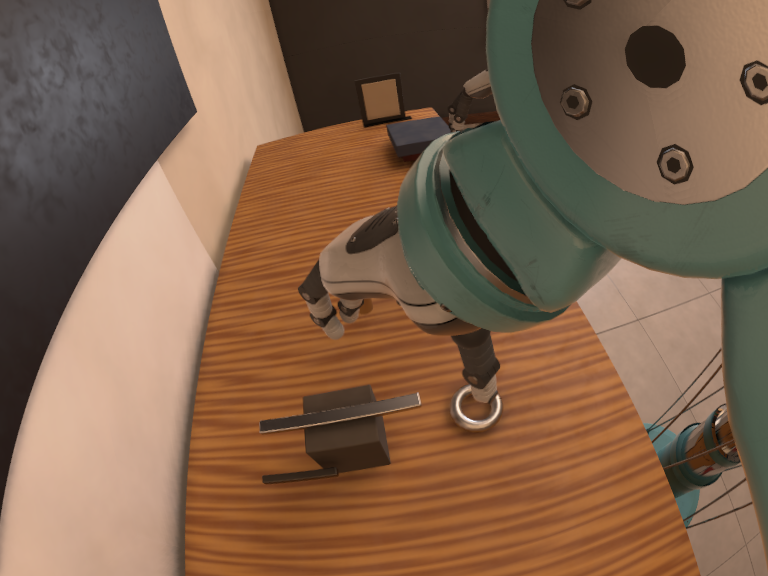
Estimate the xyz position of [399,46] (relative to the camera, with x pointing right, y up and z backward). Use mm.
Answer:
(134, 2083, -2673)

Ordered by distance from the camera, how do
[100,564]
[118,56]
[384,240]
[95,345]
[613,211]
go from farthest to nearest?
[118,56] → [95,345] → [100,564] → [384,240] → [613,211]

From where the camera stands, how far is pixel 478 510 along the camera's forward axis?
39.4 cm

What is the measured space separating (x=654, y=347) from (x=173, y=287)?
188.9 centimetres

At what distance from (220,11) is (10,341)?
4.950 feet

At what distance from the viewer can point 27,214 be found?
0.267 meters

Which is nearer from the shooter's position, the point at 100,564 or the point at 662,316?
the point at 100,564

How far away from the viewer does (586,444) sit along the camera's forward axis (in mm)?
422

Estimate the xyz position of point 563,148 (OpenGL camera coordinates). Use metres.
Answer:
(0.029, 0.022, -0.050)

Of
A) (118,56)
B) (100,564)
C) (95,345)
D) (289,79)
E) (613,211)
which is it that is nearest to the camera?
(613,211)

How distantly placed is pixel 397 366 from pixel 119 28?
803mm

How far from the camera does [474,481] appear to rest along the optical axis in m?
0.422

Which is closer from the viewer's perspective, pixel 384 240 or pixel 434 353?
pixel 384 240

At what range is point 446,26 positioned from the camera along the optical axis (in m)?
2.573

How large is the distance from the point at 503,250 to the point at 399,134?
3.260 feet

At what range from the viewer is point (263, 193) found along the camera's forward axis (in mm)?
1009

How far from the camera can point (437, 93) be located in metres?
3.039

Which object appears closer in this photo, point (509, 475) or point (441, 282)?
point (441, 282)

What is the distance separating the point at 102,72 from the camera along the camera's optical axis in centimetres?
39.8

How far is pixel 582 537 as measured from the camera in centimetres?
33.8

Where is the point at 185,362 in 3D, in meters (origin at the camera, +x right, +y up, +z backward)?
(-0.367, -0.138, -0.597)

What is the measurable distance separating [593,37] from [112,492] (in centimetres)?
54.9

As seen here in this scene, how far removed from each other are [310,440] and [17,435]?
319 mm
